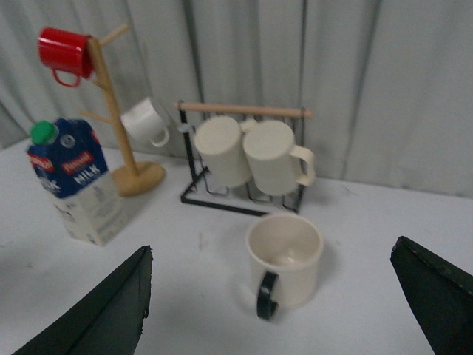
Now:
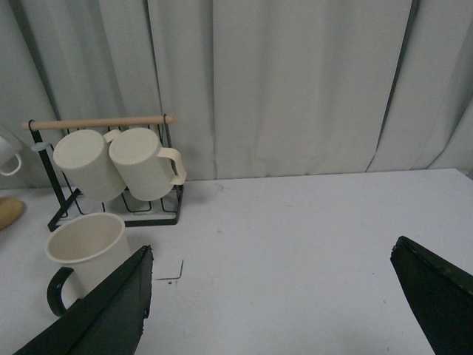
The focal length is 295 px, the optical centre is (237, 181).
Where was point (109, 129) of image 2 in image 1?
[245, 117]
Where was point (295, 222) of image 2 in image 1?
hidden
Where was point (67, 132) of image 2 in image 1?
[208, 116]
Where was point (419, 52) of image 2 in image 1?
out of view
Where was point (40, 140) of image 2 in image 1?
[185, 120]
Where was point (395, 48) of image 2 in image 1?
out of view
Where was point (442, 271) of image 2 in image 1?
on the gripper
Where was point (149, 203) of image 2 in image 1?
[271, 196]
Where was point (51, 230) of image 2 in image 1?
[181, 201]
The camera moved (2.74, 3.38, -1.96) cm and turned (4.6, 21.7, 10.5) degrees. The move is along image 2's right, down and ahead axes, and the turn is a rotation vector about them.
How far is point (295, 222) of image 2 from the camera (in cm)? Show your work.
In image 1: hidden, so can't triangulate
Depth by eye: about 52.2 cm
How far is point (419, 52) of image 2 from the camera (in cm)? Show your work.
In image 1: out of view, so can't triangulate
Depth by eye: about 49.4 cm
